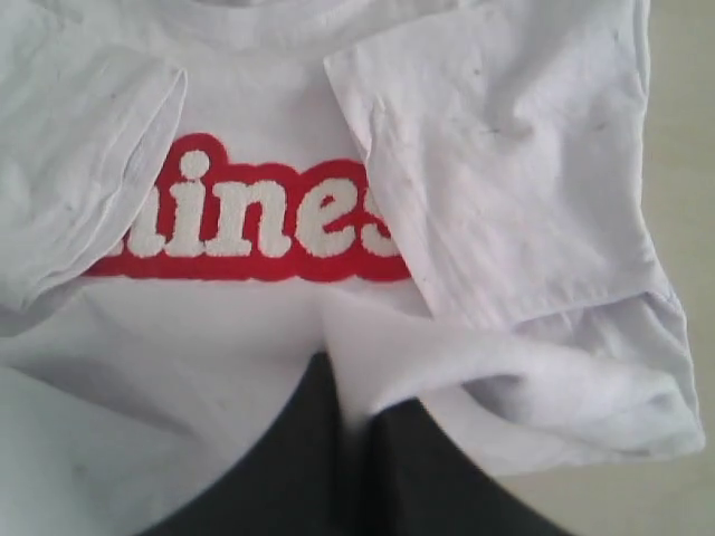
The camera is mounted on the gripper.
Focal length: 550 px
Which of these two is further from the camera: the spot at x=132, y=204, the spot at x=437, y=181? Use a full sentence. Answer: From the camera's viewpoint, the farther of the spot at x=132, y=204 and the spot at x=437, y=181 is the spot at x=132, y=204.
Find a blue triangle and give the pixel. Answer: I can't answer that: there isn't a blue triangle in the photo.
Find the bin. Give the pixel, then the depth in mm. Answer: I can't see the bin here.
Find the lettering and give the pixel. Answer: x=256, y=225
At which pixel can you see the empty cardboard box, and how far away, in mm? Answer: The camera can't see the empty cardboard box from here.
